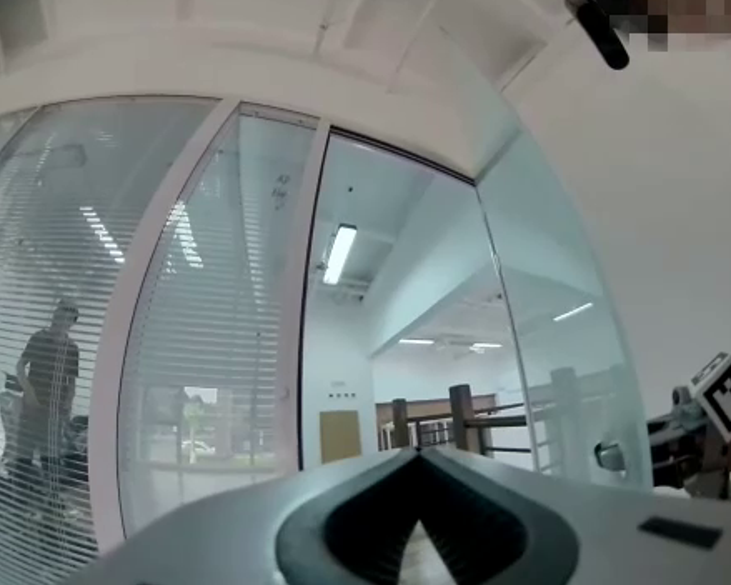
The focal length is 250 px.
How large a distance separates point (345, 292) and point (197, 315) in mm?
4147

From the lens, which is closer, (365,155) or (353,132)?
(353,132)

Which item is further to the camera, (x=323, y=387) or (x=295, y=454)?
(x=323, y=387)

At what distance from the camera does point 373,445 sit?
3.812 meters

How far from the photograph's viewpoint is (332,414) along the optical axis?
12.713 feet

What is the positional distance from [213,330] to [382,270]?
358.8 cm

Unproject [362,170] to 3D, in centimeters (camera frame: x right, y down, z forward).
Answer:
(-7.4, -140.4, 284.2)

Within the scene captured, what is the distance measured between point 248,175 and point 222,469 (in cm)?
88.3

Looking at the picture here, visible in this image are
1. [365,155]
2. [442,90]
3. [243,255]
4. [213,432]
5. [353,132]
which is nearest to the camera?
[213,432]

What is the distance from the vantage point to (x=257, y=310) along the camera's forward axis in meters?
0.670

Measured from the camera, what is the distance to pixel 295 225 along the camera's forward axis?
31.66 inches

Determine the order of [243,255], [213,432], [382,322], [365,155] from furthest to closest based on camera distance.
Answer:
[382,322], [365,155], [243,255], [213,432]

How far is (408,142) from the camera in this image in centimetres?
125.6

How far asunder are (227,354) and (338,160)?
8.775ft

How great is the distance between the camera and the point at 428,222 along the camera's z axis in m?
2.951

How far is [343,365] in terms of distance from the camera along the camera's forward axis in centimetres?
428.8

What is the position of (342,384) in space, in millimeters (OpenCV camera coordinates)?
(-433, 1542, 4143)

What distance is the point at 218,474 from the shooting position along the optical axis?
47.7 cm

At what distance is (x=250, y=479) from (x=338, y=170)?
2.972 m

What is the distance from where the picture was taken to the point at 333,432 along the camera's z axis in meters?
3.751

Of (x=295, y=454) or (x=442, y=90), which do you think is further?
(x=442, y=90)

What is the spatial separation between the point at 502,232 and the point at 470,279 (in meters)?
1.015

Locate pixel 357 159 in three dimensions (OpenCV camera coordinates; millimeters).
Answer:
(-133, -1480, 2715)
